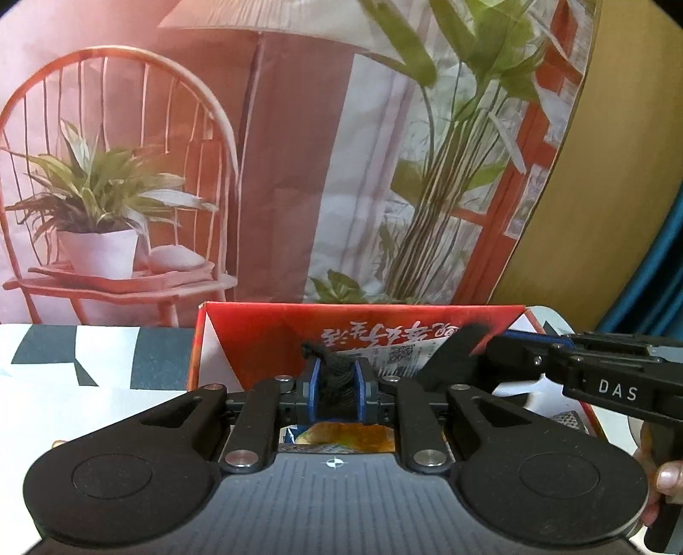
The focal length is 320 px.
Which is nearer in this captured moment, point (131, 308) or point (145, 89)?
point (145, 89)

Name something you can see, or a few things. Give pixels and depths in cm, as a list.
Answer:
- open red-and-white printed cardboard box (265, 342): 22.0 cm
- black knitted glove (337, 376): 14.9 cm

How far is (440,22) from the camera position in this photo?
266 mm

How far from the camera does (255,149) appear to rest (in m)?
0.338

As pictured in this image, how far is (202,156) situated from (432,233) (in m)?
0.335

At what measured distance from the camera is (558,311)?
53.2 centimetres

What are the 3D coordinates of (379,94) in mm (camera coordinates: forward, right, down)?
(322, 50, -220)

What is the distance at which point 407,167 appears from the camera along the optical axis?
39.0 cm

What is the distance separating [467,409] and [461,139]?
0.394m

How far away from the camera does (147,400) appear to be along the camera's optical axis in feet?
0.808

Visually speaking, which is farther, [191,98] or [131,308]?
[131,308]

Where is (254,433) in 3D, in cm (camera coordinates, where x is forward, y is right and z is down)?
(6.7, -1.9, 3.5)

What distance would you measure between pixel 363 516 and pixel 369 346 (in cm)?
19.8

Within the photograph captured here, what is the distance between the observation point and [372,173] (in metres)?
0.389

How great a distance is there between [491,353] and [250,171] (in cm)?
31.9

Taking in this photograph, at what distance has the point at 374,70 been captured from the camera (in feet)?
0.992

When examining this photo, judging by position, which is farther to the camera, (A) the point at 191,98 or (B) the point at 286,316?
(A) the point at 191,98

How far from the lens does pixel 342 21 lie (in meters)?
0.257
